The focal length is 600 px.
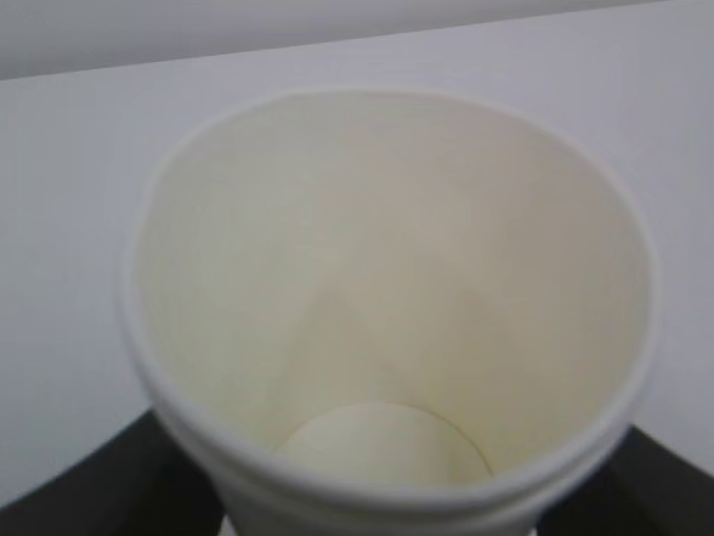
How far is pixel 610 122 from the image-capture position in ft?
0.863

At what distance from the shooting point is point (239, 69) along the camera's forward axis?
1.058ft

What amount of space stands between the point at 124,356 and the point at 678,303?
6.25 inches

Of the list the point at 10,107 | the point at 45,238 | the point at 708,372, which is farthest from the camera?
the point at 10,107

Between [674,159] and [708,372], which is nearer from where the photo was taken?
[708,372]

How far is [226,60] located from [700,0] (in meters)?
0.312

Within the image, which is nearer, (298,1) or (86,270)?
(86,270)

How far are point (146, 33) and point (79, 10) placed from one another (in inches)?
1.42

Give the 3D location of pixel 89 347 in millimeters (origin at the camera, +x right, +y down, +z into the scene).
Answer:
(-75, 22, 170)

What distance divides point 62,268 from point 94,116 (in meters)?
0.116

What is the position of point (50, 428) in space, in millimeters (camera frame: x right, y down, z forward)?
(-75, 39, 150)

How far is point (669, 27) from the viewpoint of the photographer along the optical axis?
353 mm

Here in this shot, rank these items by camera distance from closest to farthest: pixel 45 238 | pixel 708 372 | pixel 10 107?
pixel 708 372
pixel 45 238
pixel 10 107

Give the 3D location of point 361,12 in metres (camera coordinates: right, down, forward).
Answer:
(0.003, -0.163, 0.377)

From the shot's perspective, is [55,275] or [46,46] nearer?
[55,275]

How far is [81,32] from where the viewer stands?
34.3 centimetres

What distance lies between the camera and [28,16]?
0.329m

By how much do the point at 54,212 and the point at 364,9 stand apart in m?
0.241

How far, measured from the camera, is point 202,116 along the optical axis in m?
0.279

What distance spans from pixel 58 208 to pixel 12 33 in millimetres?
175

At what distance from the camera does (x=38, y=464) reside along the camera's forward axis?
0.142m

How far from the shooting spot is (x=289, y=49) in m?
0.345

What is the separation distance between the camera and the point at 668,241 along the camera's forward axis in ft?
0.648
